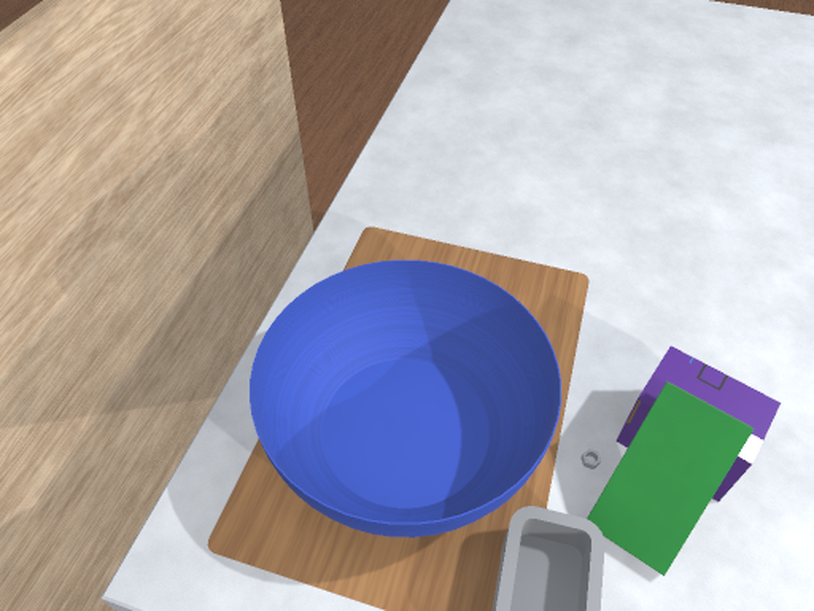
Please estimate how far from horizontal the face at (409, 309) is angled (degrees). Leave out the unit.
58

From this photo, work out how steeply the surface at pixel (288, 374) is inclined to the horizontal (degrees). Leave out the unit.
59

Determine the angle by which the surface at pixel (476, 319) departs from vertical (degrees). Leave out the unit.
26

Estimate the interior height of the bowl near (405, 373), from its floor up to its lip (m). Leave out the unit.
0.079

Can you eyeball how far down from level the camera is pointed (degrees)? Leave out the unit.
51

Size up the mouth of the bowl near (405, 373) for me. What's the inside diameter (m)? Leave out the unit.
0.217

